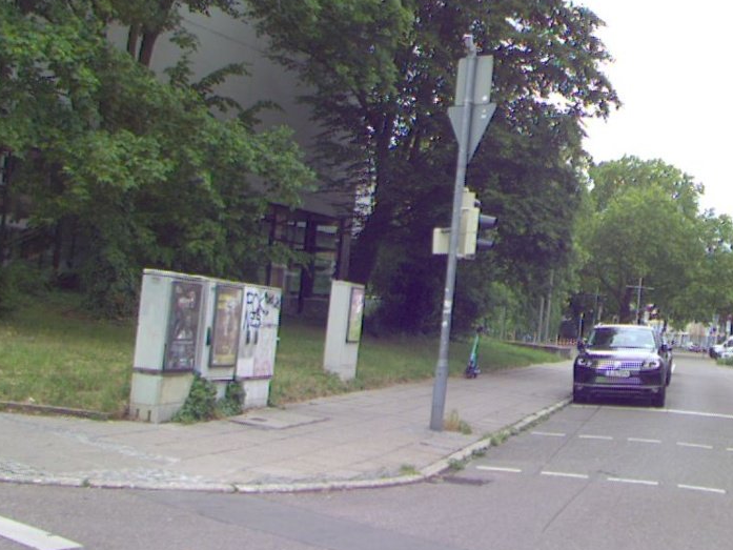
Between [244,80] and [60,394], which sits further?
[244,80]

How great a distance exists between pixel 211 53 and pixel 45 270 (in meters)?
7.99

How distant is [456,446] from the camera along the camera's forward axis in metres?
12.1

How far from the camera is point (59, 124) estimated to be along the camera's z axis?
1487 centimetres

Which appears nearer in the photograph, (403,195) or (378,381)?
(378,381)

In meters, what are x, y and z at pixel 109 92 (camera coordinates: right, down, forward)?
(-3.88, -2.69, 16.82)

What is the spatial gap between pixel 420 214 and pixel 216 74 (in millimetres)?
6906

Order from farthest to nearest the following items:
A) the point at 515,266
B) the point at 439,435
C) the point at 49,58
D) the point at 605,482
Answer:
the point at 515,266, the point at 49,58, the point at 439,435, the point at 605,482

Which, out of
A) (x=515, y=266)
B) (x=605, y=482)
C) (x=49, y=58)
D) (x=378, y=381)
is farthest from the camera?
(x=515, y=266)

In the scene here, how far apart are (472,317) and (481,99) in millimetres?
27812

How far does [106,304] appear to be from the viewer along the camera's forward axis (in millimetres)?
21569

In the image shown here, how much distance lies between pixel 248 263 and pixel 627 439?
16.0 meters

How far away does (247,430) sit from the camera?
11.3 meters

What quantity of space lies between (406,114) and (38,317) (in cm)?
1361

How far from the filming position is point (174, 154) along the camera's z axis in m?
16.6

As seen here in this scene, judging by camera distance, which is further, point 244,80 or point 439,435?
point 244,80

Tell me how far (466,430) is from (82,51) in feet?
22.6

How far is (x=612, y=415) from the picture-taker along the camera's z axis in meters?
18.8

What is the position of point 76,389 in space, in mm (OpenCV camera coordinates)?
(-2965, 1160, 11225)

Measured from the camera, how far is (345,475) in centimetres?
902

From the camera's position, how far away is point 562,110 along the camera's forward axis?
1242 inches

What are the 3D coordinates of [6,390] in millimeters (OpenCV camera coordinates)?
(-3549, 1134, 10947)

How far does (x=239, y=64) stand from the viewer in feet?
107
